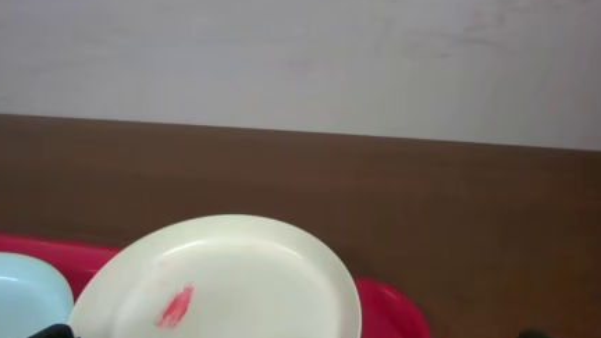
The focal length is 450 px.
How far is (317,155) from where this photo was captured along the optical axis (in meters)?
0.59

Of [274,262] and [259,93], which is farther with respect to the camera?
[259,93]

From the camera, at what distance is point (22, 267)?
338 mm

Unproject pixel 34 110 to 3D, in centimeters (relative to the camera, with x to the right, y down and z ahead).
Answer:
(-41.0, -9.0, 68.7)

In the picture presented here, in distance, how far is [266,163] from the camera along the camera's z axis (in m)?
0.56

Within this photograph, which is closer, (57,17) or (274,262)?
(274,262)

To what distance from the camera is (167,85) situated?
0.64 m

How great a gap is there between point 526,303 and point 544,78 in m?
0.34

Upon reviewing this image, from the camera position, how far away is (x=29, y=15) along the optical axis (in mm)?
617

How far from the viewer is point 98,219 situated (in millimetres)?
438

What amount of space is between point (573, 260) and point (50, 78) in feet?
2.29

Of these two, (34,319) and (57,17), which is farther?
(57,17)

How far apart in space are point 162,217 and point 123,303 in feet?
0.49

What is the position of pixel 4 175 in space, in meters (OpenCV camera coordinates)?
(-0.341, 0.008, 0.510)

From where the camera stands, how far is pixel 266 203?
478 millimetres

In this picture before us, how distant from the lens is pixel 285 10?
0.58 meters

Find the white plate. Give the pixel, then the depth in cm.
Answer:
[216,319], 30.3 cm

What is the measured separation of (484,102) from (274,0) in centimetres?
30.5
